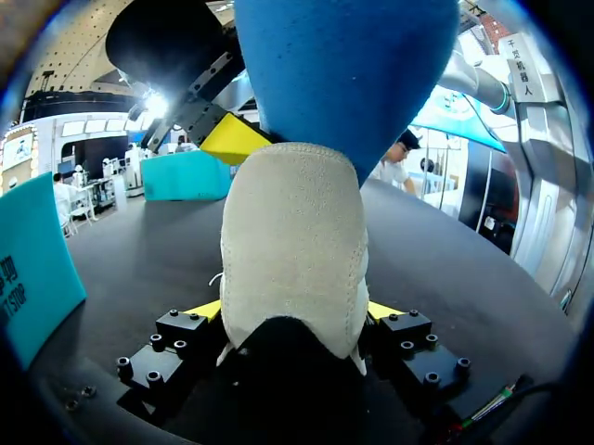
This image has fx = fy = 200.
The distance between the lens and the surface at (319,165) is 7.2 cm.
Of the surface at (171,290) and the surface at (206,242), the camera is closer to the surface at (171,290).
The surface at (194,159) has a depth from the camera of 45.3 cm.
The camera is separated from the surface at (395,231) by 32.0 cm.
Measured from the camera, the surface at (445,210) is 157.5 cm away.
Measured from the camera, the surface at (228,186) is 54.4 cm away.
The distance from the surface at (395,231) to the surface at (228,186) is 45.4 cm.
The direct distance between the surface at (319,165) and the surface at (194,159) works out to 49.7 cm.
